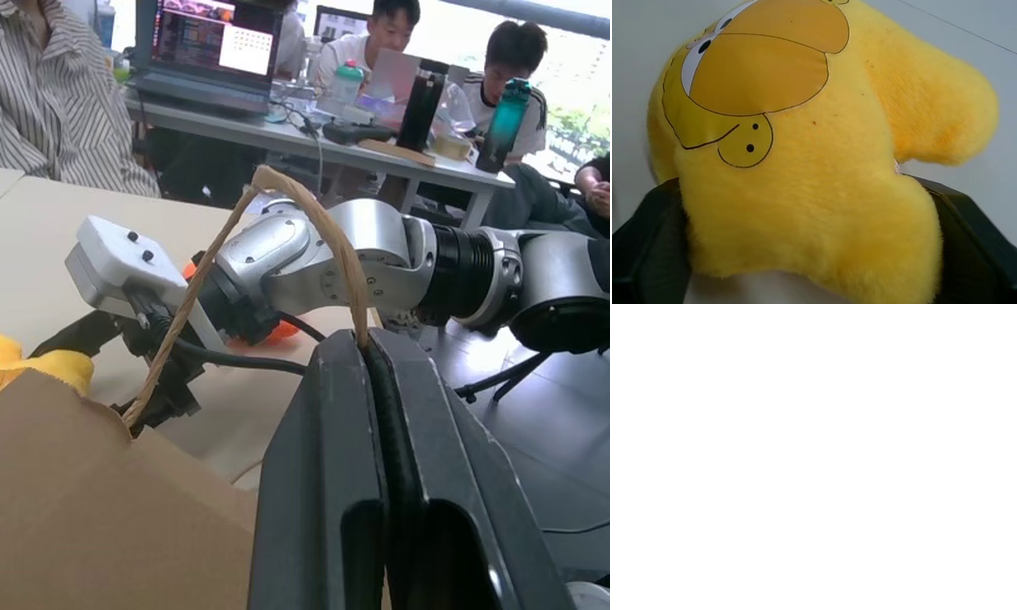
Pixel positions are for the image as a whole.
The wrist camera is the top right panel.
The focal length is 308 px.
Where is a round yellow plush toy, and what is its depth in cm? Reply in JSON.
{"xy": [822, 162], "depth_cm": 7.4}
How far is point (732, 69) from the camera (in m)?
0.081
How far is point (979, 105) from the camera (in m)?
0.094
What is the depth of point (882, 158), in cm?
7.6
